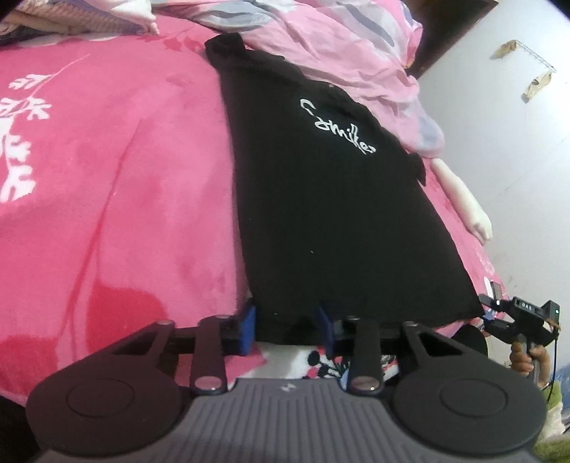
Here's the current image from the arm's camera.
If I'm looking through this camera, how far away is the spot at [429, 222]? roughly 42.8 centimetres
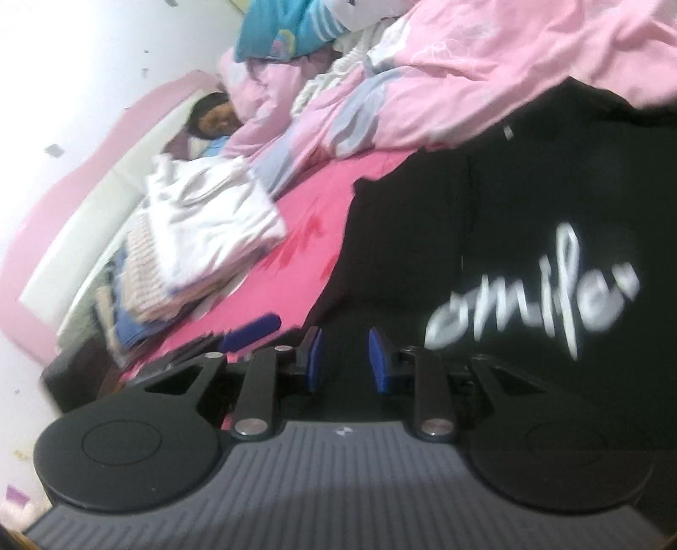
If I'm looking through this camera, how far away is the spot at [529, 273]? roughly 20.6 centimetres
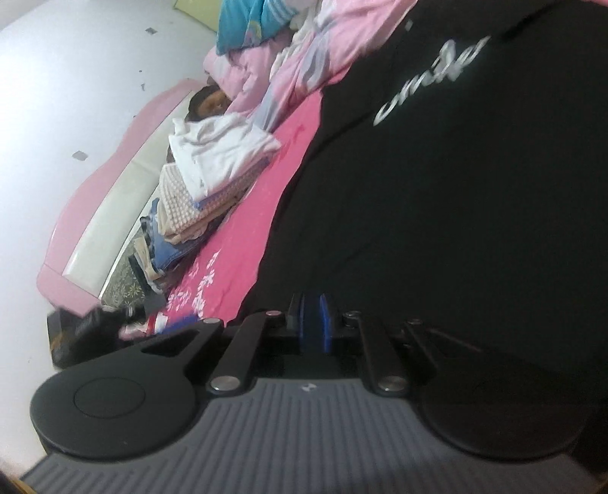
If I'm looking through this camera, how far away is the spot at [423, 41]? roughly 30.3 centimetres
